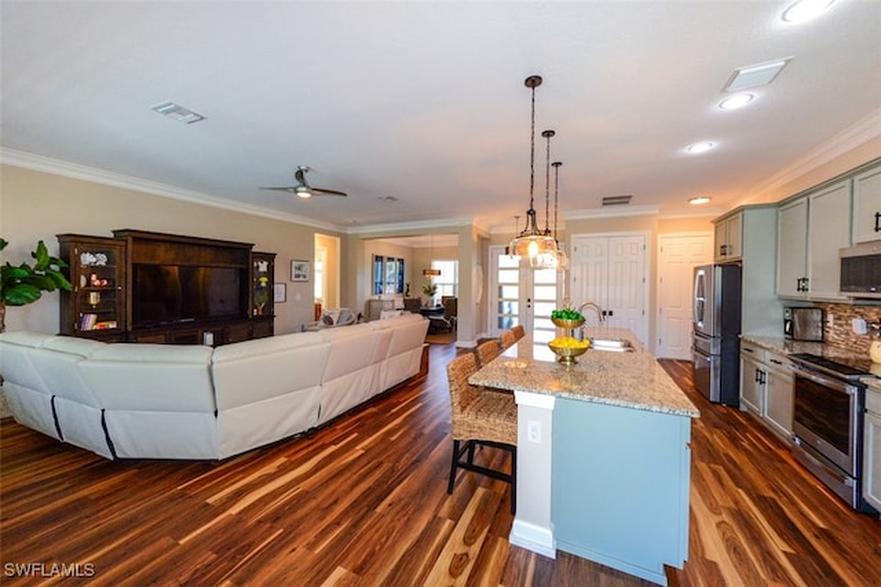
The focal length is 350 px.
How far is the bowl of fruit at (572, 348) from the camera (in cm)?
232.2
